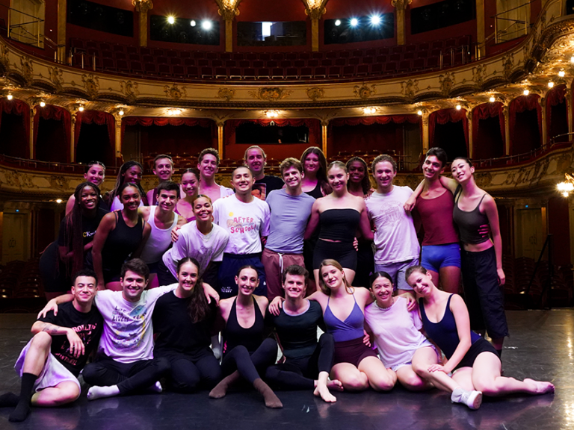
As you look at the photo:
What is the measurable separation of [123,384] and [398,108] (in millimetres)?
15900

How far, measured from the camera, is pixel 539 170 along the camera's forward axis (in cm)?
1293

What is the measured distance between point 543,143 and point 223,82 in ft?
31.0

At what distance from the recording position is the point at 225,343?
3.72 m

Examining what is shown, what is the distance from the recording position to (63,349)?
11.0ft

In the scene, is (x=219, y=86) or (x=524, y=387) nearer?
(x=524, y=387)

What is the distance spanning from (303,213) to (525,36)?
11.5 metres

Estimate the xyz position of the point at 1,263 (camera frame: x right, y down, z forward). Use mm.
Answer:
(-8216, 1406, 15343)

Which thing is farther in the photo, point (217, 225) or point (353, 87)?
point (353, 87)

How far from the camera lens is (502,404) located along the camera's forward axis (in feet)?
10.3

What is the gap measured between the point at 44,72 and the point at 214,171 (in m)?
11.9

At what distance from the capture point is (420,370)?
334 centimetres

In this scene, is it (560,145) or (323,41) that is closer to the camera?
(560,145)

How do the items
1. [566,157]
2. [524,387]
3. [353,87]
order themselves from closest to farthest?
[524,387] → [566,157] → [353,87]

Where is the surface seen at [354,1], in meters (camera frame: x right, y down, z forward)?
(2.45, -7.75, 19.60)

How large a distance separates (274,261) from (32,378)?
177cm

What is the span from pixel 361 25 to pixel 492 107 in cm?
591

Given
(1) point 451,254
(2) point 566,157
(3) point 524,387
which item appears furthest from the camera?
(2) point 566,157

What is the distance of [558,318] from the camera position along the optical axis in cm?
628

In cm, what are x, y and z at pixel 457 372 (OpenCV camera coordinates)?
(105, 98, 334)

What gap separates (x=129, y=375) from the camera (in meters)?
3.43

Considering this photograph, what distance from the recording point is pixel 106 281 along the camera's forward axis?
391 cm

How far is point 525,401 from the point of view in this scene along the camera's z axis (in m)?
3.18
